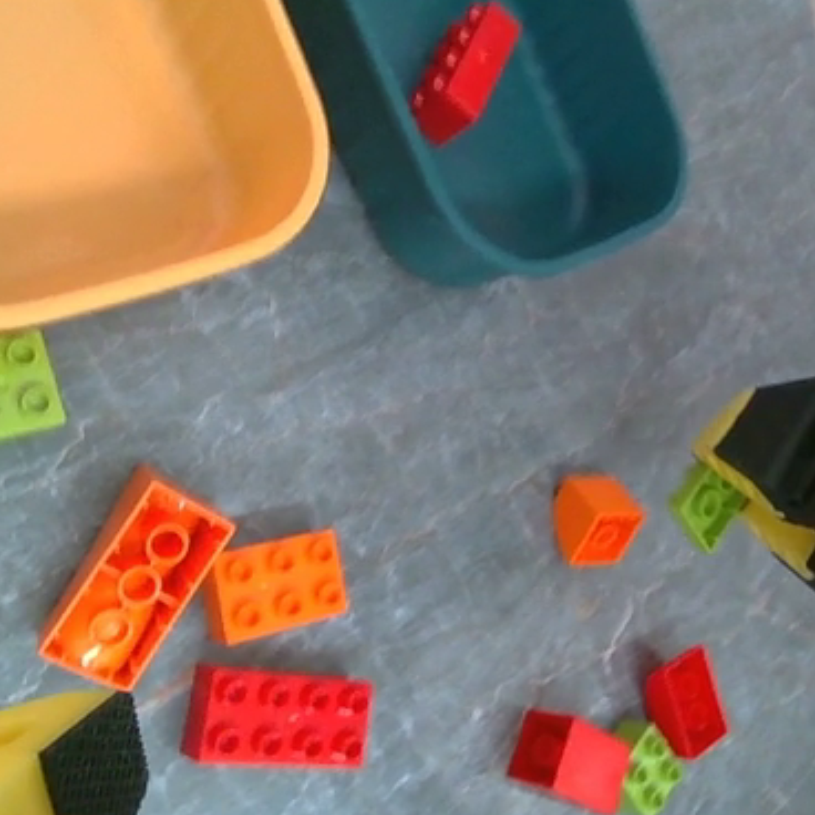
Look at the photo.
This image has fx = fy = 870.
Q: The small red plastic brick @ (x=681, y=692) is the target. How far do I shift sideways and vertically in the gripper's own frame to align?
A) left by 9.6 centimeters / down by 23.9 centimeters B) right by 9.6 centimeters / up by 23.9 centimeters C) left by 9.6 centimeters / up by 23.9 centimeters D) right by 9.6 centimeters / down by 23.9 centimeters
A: D) right by 9.6 centimeters / down by 23.9 centimeters
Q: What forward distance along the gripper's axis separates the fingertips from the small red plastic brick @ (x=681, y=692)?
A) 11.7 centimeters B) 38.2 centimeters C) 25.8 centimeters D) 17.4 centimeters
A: C) 25.8 centimeters
